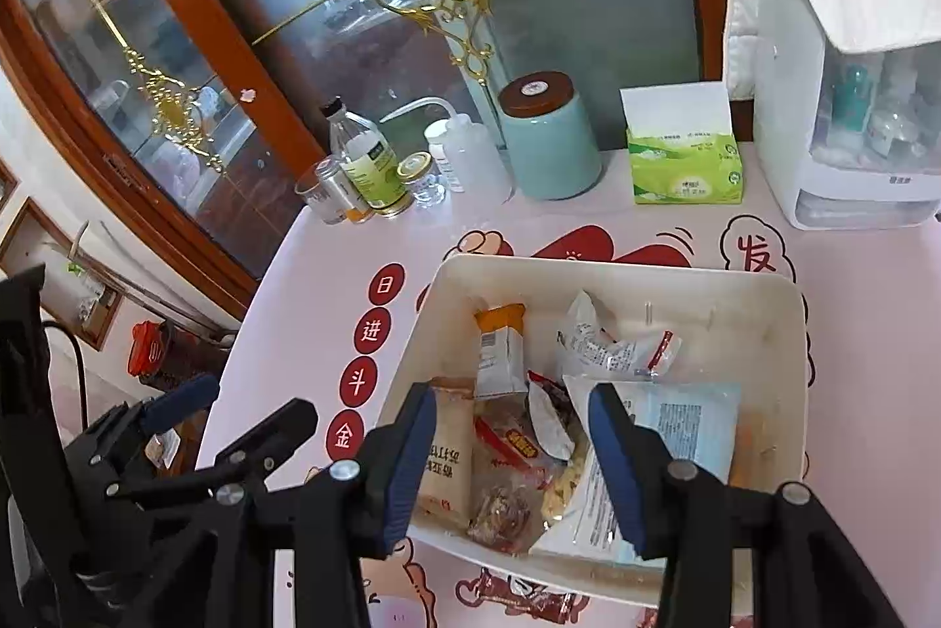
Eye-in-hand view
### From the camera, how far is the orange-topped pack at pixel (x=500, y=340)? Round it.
The depth is 36 cm.

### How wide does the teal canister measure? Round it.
Probably around 10 cm.

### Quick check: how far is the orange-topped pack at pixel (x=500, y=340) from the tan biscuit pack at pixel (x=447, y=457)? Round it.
~11 cm

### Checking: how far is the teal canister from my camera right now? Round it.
42 cm, roughly.

